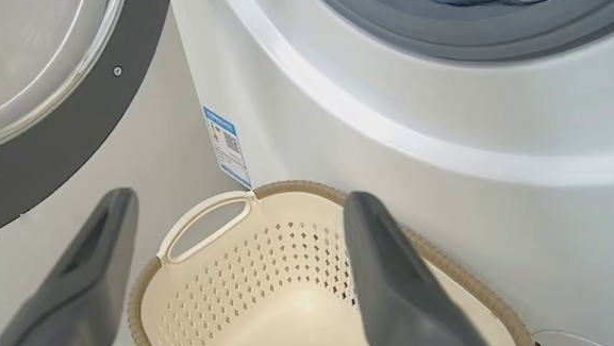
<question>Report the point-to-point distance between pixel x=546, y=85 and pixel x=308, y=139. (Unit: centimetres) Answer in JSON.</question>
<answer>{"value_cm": 21.6}</answer>
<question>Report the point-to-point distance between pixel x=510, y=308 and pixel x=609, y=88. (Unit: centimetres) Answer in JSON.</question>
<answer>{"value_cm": 17.3}</answer>
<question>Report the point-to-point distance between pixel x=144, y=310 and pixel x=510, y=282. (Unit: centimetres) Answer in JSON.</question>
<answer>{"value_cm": 27.9}</answer>
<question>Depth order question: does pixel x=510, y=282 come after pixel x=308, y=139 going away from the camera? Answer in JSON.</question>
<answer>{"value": false}</answer>
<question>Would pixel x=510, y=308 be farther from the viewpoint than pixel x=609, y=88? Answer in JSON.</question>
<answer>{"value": true}</answer>
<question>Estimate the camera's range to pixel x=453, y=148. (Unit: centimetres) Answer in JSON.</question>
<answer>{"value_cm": 37.7}</answer>
